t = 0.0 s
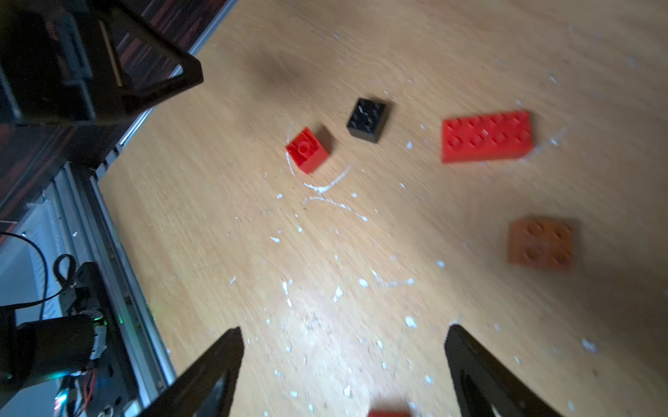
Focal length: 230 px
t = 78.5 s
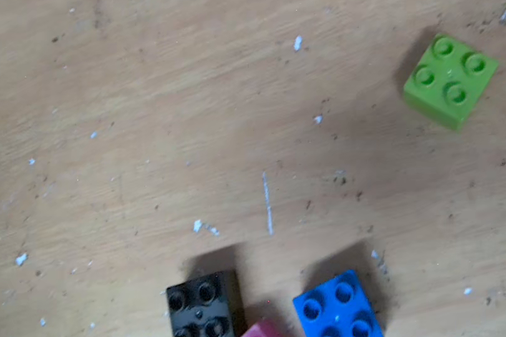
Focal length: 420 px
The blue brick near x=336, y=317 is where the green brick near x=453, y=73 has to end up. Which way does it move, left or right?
Left
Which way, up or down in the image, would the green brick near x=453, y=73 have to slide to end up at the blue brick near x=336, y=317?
Down
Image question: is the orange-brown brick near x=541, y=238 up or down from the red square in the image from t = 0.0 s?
Down
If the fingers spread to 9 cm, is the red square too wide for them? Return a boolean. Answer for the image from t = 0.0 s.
False
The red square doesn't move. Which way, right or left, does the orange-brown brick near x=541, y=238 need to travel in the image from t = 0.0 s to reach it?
Left
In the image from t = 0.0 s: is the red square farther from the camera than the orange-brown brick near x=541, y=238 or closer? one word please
Farther
